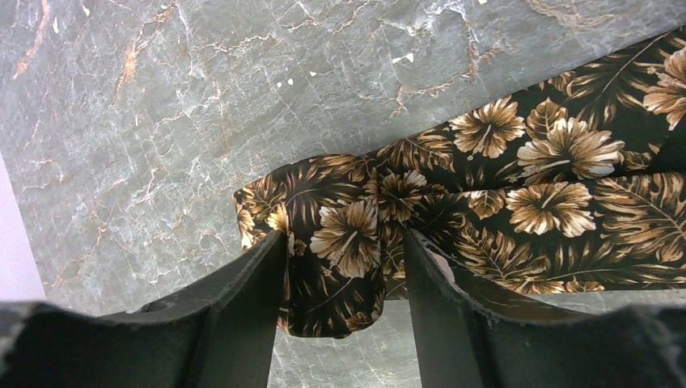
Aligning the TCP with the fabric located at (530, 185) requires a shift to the right.
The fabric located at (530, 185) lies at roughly 4.7 inches from the camera.
